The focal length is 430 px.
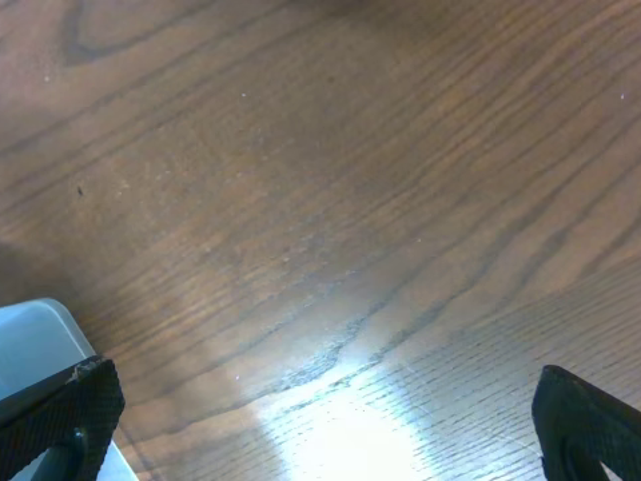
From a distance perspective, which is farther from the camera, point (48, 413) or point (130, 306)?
point (130, 306)

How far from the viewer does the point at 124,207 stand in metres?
0.266

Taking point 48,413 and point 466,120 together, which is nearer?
point 48,413

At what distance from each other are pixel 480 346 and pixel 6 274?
0.997 ft

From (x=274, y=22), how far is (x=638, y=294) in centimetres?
25.3

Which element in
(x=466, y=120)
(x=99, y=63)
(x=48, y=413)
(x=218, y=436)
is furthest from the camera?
(x=218, y=436)

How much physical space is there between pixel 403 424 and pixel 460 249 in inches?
4.41

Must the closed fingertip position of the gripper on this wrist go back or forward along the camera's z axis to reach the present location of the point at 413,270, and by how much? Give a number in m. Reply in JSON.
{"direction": "forward", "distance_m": 0.155}

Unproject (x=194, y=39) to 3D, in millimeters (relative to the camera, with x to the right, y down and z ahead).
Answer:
(-72, -116, 248)

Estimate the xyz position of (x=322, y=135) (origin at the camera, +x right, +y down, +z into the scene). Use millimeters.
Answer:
(1, -60, 246)

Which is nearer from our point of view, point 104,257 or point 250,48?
point 250,48

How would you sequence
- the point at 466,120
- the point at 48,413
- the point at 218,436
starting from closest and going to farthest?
the point at 48,413, the point at 466,120, the point at 218,436

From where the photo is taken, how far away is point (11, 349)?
0.277m

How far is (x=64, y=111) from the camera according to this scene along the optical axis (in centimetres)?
26.3

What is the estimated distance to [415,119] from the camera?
23.9cm

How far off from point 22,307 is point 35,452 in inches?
10.04

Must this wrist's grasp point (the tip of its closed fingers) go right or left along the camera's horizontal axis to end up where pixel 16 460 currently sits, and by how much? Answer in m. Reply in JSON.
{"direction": "left", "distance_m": 0.046}

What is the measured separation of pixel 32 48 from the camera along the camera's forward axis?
260 millimetres

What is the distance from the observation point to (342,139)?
0.804 feet

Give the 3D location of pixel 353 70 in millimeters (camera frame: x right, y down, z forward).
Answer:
(18, -95, 240)

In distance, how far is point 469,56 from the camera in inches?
9.12

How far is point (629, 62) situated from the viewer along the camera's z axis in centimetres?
22.3

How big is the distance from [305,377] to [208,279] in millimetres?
84

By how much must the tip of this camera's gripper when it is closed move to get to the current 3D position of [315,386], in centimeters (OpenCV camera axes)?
(-0.3, 5.5, 17.2)

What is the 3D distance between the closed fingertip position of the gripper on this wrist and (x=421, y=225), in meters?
0.167

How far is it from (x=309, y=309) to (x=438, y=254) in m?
0.082

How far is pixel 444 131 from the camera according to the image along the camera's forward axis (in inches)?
9.37
